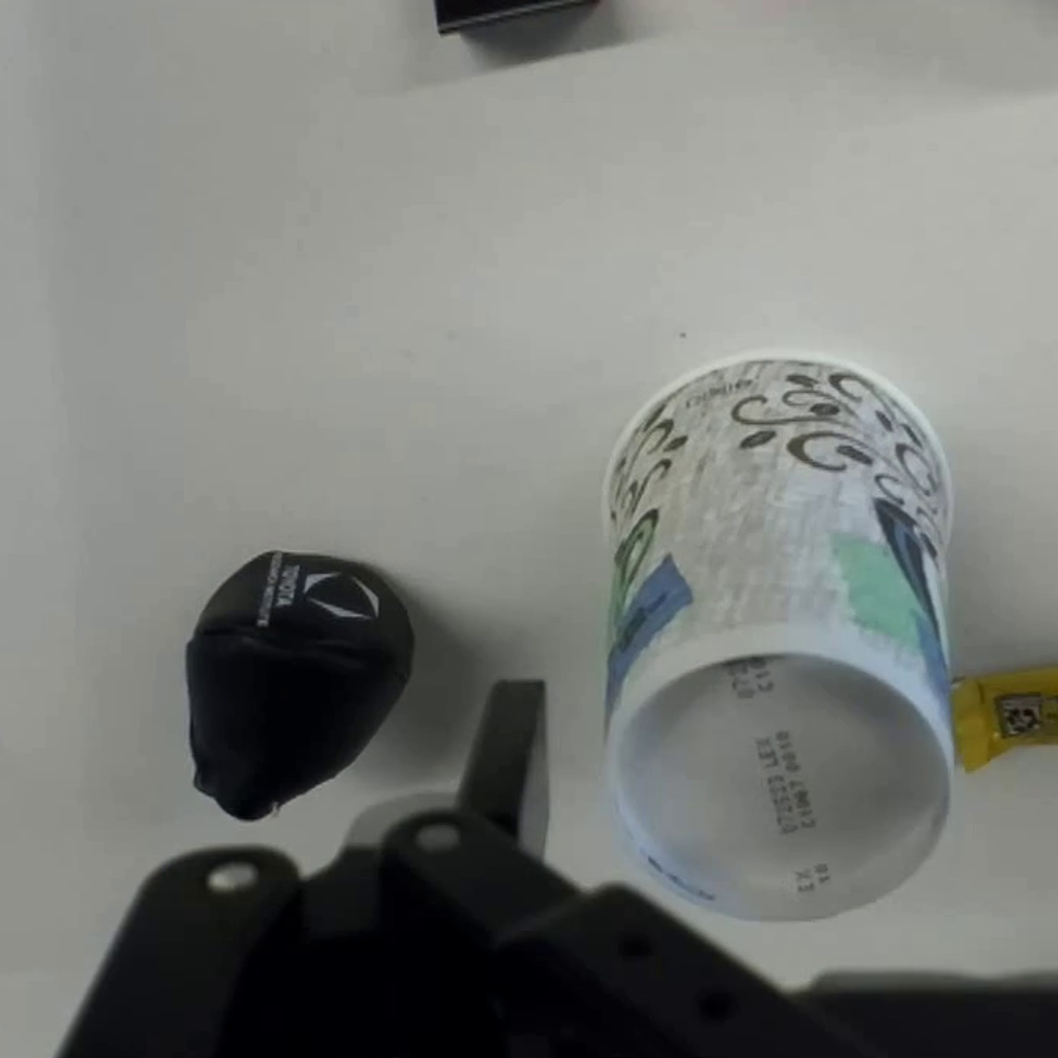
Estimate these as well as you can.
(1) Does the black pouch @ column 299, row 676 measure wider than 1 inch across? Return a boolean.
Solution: true
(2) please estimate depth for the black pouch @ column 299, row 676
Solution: About 11 inches from the camera.
